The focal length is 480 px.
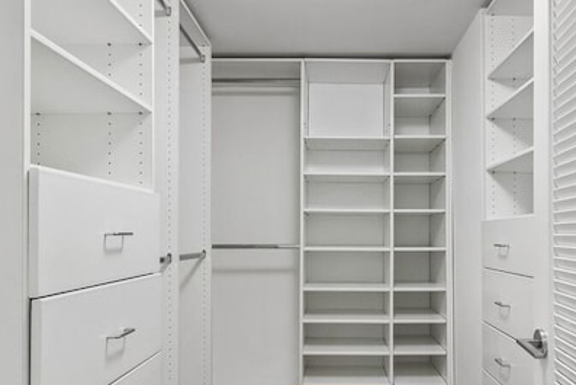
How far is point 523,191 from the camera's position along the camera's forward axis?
2.47 meters

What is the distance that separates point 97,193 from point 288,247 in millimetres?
2066

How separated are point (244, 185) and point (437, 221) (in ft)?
4.63

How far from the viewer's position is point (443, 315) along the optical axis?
3.03 metres

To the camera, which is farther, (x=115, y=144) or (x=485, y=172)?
(x=485, y=172)

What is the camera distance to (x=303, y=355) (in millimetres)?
3110

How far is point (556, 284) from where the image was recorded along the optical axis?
3.09 ft

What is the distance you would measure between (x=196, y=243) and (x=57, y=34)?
144cm

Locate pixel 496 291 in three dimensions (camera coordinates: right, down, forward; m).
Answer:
(0.95, 0.45, 2.08)

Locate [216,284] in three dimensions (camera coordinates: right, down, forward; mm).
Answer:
(-504, 666, 3527)

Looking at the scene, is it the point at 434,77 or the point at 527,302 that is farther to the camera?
the point at 434,77

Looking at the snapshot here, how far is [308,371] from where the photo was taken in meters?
3.29

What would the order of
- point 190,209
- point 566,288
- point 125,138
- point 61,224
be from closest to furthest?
point 566,288 < point 61,224 < point 125,138 < point 190,209

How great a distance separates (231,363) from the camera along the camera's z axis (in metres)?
3.46

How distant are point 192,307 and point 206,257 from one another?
0.30 m

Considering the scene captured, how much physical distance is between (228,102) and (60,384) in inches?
108

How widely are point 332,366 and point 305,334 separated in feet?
0.99

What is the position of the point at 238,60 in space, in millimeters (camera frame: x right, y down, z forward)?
(-312, -863, 3322)

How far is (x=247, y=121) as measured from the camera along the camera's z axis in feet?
11.9

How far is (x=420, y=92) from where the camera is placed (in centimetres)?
361

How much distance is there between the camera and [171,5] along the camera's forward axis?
247 cm

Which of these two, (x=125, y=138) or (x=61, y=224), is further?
(x=125, y=138)

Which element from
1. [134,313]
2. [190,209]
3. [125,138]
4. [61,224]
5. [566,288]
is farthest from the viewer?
[190,209]
